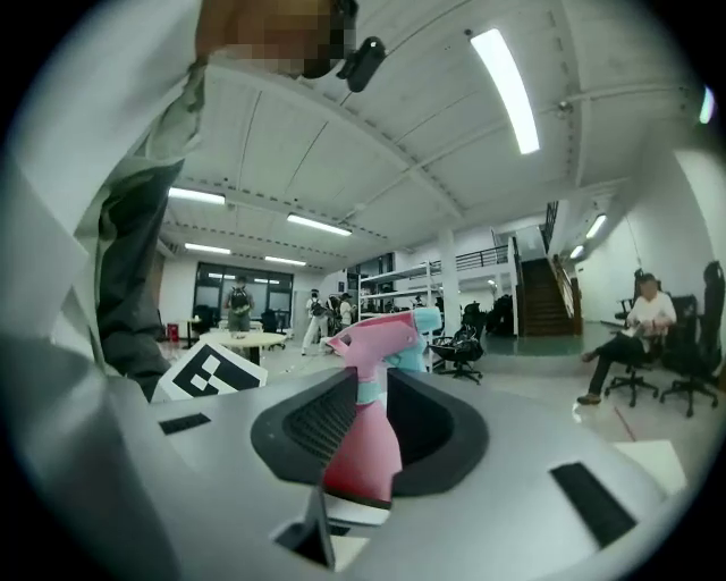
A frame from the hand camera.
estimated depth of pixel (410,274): 11.2ft
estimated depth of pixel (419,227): 11.7ft
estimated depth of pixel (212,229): 10.4ft
